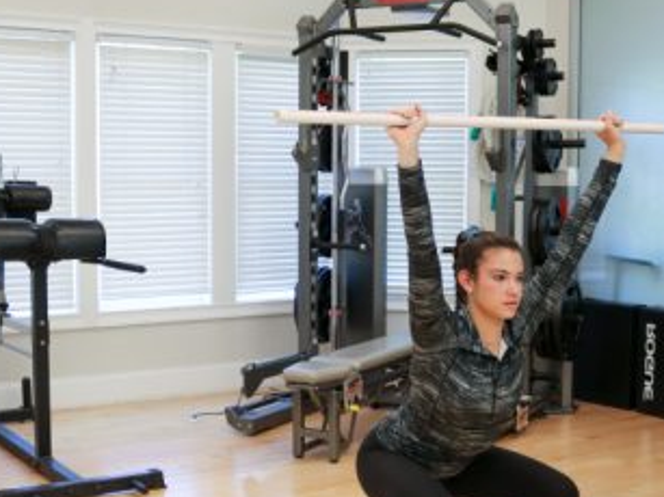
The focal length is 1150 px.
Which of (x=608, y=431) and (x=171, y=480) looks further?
(x=608, y=431)

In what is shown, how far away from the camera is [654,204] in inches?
247

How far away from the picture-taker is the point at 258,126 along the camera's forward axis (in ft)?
22.3

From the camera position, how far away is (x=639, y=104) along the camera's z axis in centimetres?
629

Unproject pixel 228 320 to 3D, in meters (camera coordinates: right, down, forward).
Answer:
(-0.60, 0.42, 6.68)

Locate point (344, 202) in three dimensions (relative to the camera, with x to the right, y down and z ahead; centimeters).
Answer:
(7, -25, 616)

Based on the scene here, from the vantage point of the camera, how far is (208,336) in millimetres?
6612

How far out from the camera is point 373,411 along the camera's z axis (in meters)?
6.06

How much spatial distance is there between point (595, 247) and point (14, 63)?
3.33 metres

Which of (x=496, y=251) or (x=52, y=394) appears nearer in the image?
(x=496, y=251)

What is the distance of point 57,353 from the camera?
6.15 meters

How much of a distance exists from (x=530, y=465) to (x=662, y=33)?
378 centimetres

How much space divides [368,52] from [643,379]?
2.50m

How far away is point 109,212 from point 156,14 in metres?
1.11

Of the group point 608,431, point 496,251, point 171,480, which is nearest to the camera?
point 496,251

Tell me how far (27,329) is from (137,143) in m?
1.69

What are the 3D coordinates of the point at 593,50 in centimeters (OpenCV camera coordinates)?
(149, -113, 657)

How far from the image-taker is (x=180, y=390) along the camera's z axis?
649 cm

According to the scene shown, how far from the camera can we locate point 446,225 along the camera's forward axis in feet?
23.0

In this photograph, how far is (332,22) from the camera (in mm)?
6001

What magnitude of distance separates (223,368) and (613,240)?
235 centimetres

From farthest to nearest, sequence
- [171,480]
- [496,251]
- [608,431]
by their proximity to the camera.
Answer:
[608,431] → [171,480] → [496,251]

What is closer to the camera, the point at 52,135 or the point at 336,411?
the point at 336,411
